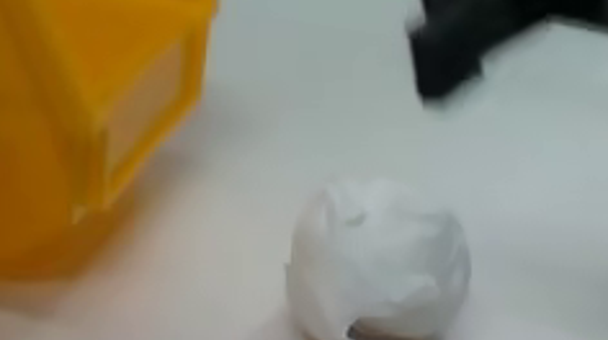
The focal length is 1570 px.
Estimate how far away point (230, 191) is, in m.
0.55
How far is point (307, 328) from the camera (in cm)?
43.8
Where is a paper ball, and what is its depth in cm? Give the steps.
Position in the image: (374, 269)
Edges: (287, 274), (470, 274)
Apparent span = 470 - 287 = 183 px
Actual span ≈ 5.1 cm
Distance = focal length × actual span / apparent span = 1570 × 5.1 / 183 = 43.8 cm
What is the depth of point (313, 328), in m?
0.43
